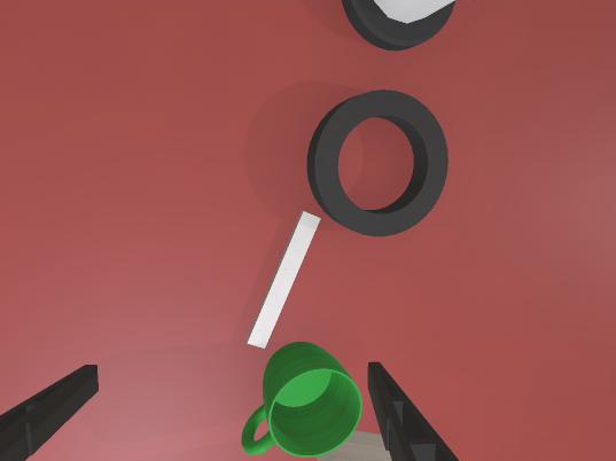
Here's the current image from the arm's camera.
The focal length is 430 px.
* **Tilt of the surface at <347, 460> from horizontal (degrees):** 90
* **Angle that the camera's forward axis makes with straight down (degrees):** 18
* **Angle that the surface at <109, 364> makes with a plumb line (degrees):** 90
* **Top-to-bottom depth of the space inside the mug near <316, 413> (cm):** 5.7
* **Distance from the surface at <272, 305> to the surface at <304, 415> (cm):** 10.2
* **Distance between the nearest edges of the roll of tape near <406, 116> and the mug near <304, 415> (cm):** 10.0
